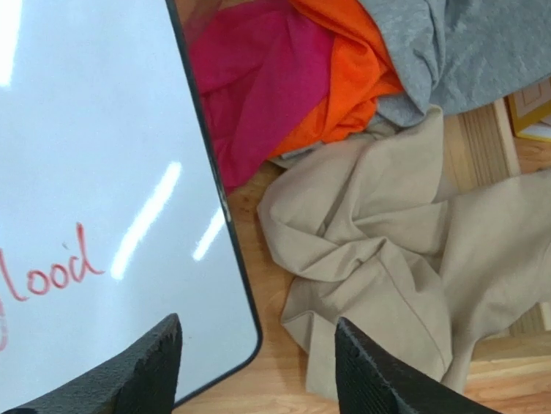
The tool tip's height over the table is 27.5 centimetres.
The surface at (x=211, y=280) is 7.6 centimetres above the table.
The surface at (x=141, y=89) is 15.6 centimetres above the table.
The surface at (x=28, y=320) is 9.5 centimetres above the table.
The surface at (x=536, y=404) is 0.0 centimetres above the table.
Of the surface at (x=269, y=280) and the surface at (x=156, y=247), the surface at (x=156, y=247) is higher.
